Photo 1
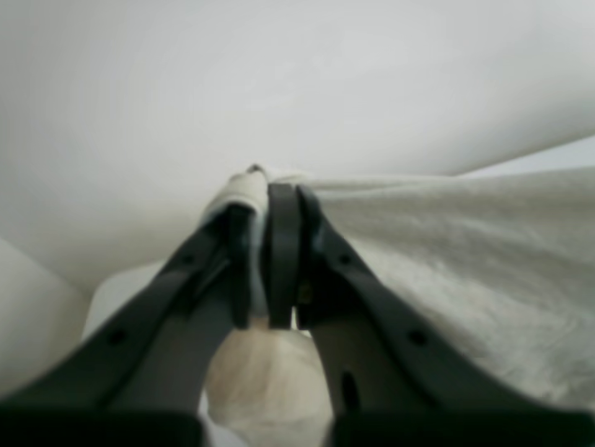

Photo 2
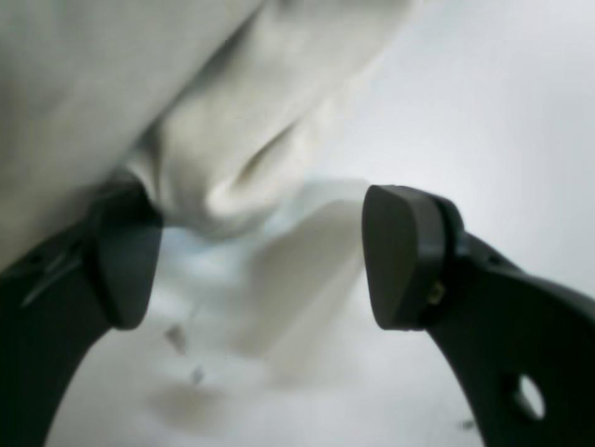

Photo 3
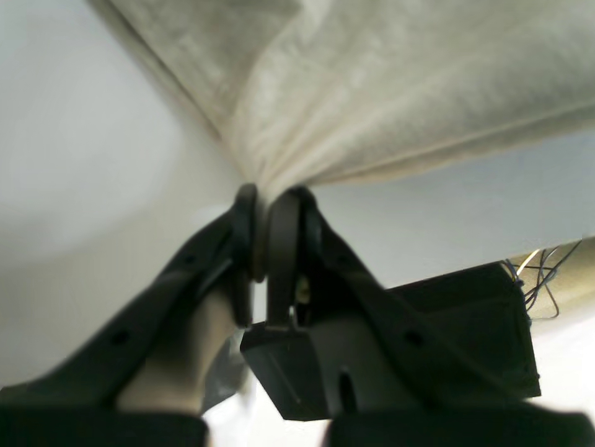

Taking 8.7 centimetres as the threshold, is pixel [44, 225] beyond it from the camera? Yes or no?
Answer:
yes
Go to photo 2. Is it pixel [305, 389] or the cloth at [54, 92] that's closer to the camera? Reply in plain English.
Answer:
Looking at pixel [305, 389] and the cloth at [54, 92], what sits nearer the lens is the cloth at [54, 92].
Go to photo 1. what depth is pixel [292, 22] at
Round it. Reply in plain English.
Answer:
Pixel [292, 22] sits 46 centimetres from the camera.
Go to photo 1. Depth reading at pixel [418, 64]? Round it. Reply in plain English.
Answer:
As far as I can tell, pixel [418, 64] is 53 centimetres from the camera.
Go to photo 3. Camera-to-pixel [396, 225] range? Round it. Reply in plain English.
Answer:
Pixel [396, 225] has a depth from the camera of 16 centimetres.
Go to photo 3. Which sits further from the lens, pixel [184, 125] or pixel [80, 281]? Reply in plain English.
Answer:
In terms of distance to the camera, between pixel [80, 281] and pixel [184, 125] the larger belongs to pixel [80, 281].
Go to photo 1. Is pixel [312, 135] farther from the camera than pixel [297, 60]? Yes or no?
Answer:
yes
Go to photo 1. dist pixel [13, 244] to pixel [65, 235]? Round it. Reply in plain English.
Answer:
The vector from pixel [13, 244] to pixel [65, 235] has a length of 11 centimetres.
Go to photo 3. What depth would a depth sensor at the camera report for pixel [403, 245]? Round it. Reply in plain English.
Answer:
Looking through the camera, pixel [403, 245] is about 16 centimetres away.
